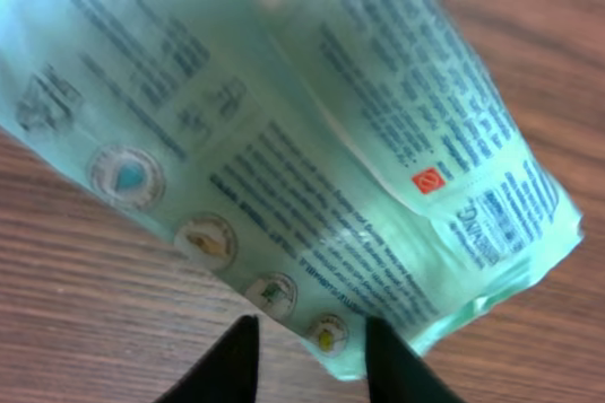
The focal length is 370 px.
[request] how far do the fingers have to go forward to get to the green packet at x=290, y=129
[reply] I'd say 6 millimetres.
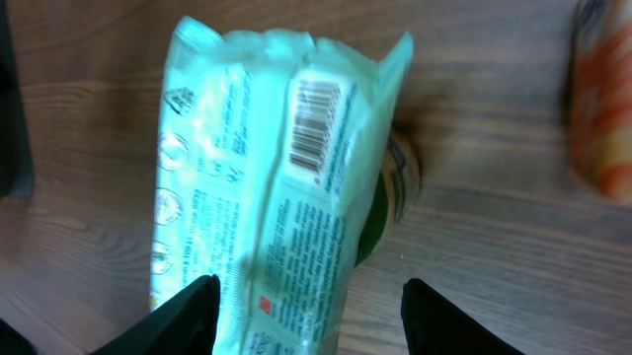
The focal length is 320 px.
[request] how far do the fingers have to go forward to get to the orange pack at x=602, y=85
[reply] I'd say 34 millimetres.
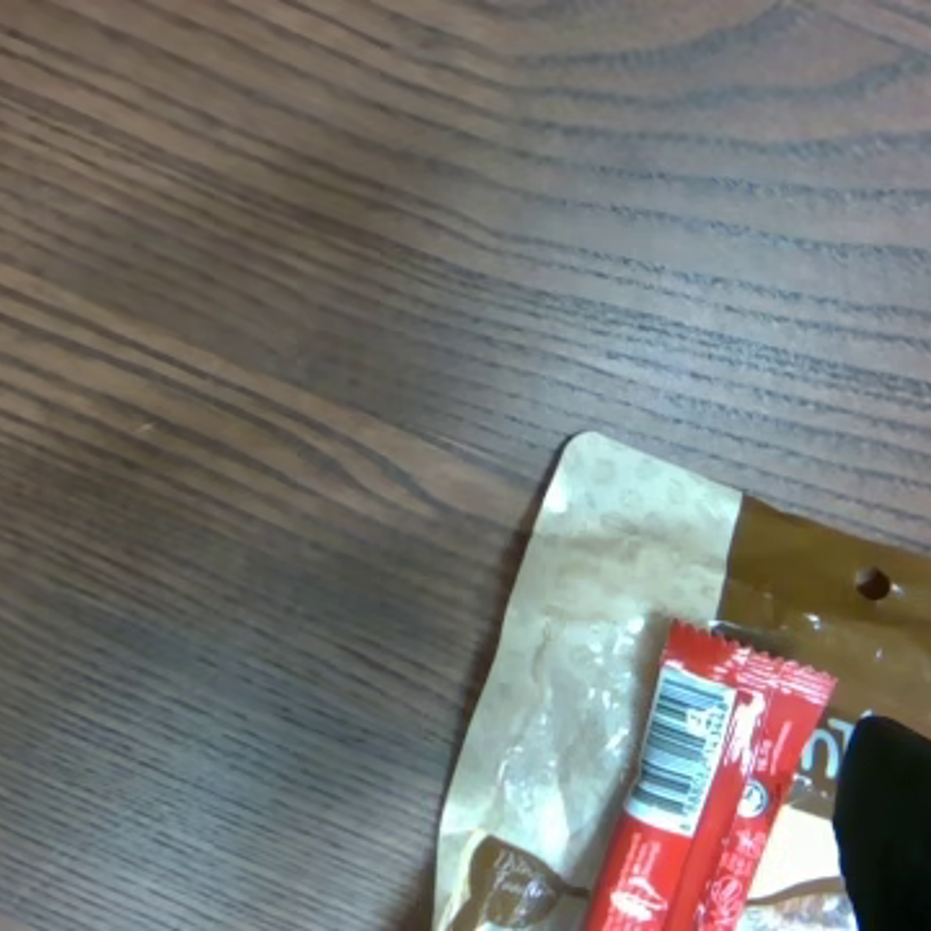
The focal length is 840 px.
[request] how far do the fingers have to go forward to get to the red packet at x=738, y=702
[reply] I'd say 62 millimetres.
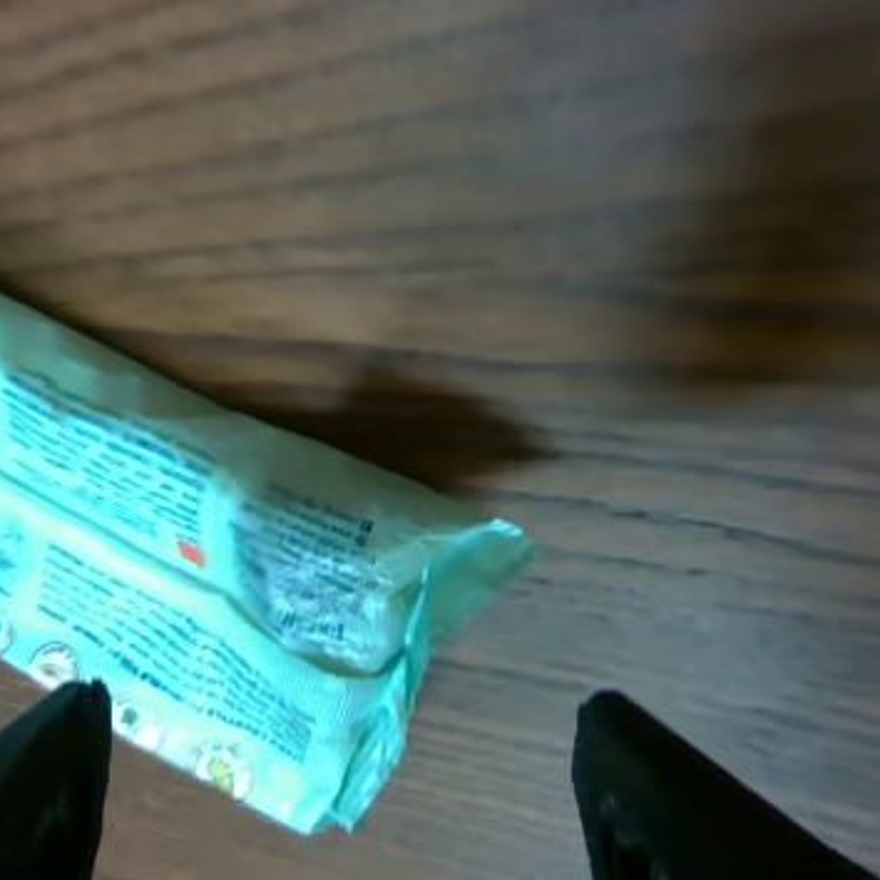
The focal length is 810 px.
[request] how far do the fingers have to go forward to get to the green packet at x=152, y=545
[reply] I'd say 45 millimetres.
